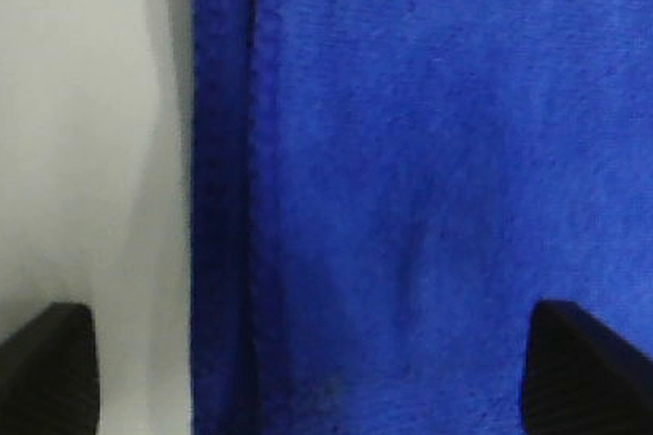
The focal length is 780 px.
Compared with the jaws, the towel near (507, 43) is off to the right.
